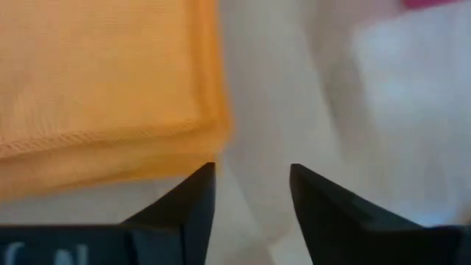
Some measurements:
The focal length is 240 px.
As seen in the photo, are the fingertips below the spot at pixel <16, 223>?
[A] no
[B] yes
A

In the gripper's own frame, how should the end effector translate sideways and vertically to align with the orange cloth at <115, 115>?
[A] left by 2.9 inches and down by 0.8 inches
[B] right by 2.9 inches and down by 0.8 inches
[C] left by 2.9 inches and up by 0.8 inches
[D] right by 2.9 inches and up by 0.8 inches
C

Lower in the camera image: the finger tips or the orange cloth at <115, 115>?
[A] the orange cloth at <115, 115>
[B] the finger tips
B

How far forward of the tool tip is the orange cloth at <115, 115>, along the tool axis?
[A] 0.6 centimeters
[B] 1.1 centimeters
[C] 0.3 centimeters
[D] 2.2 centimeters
D

